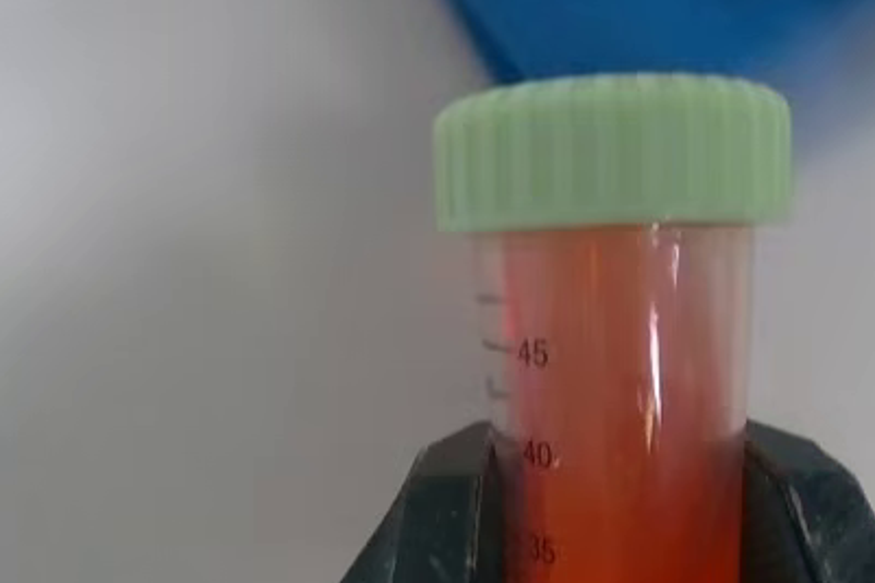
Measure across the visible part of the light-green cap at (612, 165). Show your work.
Real span ≈ 1.3 cm
Endpoints: (610, 76), (614, 226)
Span in the image = √((614 − 610)² + (226 − 76)²) = 150 px
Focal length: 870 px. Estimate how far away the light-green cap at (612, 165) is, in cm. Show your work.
Depth = focal length × real span ÷ span in the image = 870 × 1.3 ÷ 150 = 7.5 cm
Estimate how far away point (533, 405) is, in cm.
8.1
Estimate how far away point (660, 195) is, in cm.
7.3
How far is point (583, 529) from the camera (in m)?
0.080
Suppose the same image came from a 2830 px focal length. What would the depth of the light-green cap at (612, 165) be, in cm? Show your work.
Depth = focal length × real span ÷ span in the image = 2830 × 1.3 ÷ 150 = 24.5 cm
